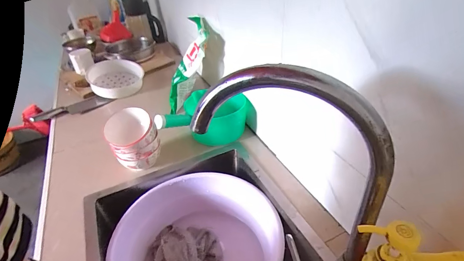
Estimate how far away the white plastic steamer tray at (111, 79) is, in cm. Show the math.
Edge pixels: (84, 75), (144, 75)
Physical span ≈ 24.0 cm
Span in pixels = 144 − 84 = 60 px
Focal length ≈ 270 px
Distance from the camera = focal length × physical span ÷ span in pixels = 270 × 24.0 ÷ 60 = 108.0 cm
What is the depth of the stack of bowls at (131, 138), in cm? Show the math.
Edge pixels: (131, 107), (131, 170)
Physical span ≈ 16.3 cm
Span in pixels = 170 − 107 = 63 px
Distance from the camera = focal length × physical span ÷ span in pixels = 270 × 16.3 ÷ 63 = 69.9 cm
